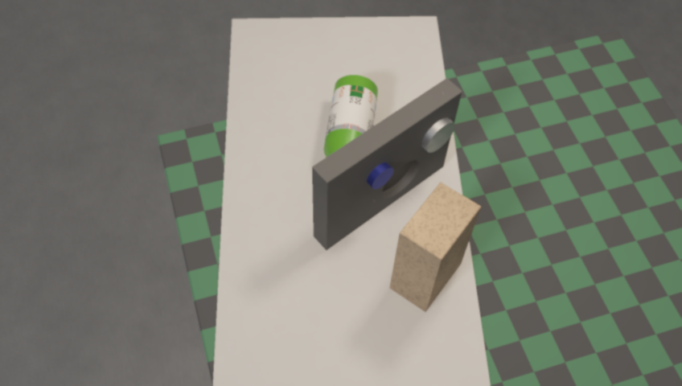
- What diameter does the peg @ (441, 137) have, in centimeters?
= 3.8
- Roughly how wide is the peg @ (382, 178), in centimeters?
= 2.7
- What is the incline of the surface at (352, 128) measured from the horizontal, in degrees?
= 10
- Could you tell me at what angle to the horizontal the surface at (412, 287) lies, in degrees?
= 90
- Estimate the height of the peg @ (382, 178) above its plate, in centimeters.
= 0.8
